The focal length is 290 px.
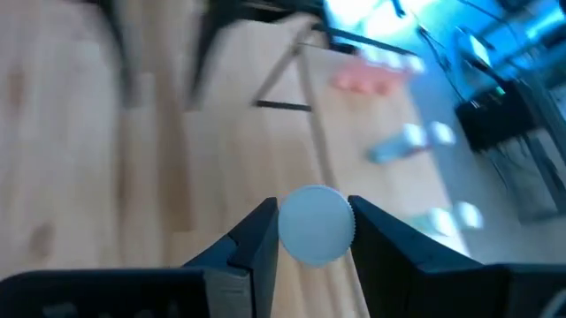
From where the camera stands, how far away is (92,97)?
36.1cm

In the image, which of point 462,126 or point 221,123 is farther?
point 462,126

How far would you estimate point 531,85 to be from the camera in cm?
222.5

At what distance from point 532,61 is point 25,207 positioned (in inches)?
150.96

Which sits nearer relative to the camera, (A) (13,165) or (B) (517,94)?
(A) (13,165)

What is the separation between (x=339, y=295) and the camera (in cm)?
43.1

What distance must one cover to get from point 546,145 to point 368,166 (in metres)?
3.02

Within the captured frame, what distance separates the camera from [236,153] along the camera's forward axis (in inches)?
17.05

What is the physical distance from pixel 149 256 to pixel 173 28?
1.147 ft

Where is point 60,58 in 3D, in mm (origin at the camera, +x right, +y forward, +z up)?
(-289, 359, 127)

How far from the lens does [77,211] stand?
0.31 meters

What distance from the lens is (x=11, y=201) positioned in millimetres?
287

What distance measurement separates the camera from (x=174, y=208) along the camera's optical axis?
361 mm

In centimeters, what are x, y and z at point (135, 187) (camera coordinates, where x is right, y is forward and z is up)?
(-18.7, 34.8, -3.5)

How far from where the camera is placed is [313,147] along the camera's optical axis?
0.51m

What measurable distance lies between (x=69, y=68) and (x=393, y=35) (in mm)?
2716

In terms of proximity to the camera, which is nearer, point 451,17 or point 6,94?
point 6,94

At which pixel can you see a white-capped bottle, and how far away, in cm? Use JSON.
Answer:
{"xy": [317, 223], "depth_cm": 9.2}
